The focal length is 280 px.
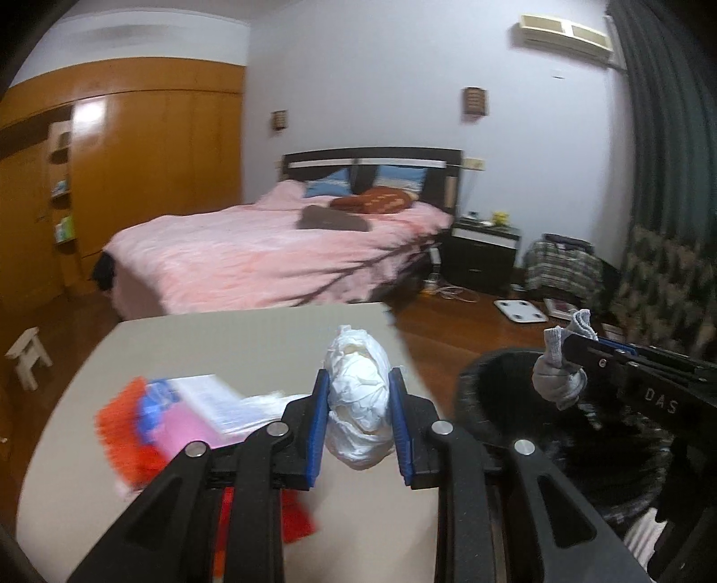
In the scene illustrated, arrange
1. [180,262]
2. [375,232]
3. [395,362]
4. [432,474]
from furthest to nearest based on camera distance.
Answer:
1. [375,232]
2. [180,262]
3. [395,362]
4. [432,474]

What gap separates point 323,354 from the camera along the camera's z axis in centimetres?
39.1

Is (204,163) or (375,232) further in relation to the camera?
(204,163)

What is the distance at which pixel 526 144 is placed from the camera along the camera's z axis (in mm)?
1545

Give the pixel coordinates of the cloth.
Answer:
(558, 372)

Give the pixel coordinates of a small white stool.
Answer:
[27, 359]

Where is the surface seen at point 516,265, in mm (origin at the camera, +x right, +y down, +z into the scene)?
(1248, -322, 1901)

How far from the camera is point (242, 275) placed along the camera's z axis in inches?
27.23

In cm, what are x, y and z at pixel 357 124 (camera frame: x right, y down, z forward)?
(-0.5, -169.7, 217.0)

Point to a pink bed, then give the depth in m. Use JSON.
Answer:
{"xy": [278, 256], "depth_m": 0.800}

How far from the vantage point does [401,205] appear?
1.75m

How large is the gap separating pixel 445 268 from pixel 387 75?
72.66 inches

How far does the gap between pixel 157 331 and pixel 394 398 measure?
0.50 meters

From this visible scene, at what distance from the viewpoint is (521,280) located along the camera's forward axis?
1.85m

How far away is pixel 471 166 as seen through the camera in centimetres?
184.5

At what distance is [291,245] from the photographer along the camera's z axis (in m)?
0.87

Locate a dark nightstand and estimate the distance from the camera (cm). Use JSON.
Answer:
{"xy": [484, 251], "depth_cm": 171.7}

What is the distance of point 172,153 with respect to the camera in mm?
2194

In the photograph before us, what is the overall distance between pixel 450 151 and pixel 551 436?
84.33 inches

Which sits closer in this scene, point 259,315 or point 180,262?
point 259,315

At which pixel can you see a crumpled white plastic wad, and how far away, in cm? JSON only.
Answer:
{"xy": [357, 395], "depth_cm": 10.7}

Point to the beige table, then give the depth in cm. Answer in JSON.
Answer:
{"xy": [233, 345], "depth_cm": 39.6}

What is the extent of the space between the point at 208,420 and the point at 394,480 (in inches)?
6.70
